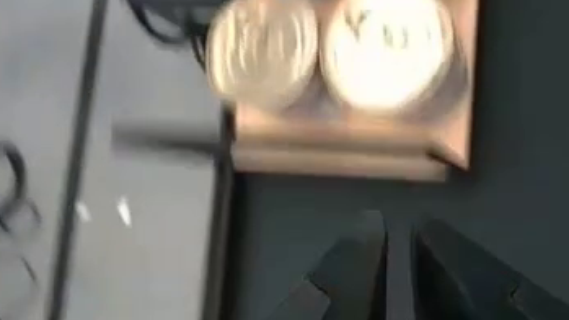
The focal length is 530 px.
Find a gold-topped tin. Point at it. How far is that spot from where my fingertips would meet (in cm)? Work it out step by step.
Where the fingertips would meet: at (393, 244), depth ≈ 11.0 cm
Gold-topped tin: at (390, 43), depth ≈ 33.3 cm
Ahead = object depth - fingertip depth = 33.3 - 11.0 = 22.3 cm
Right of the fingertips ≈ 1.9 cm
Down from the fingertips ≈ -8.7 cm
Straight-line distance = √(ahead² + right² + down²) = √(22.3² + 1.9² + (-8.7)²) = 24.0 cm
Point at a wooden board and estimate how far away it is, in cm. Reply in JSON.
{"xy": [331, 141], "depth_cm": 41.4}
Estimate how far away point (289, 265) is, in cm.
46.6
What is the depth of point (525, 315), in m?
0.065
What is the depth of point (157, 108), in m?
1.607
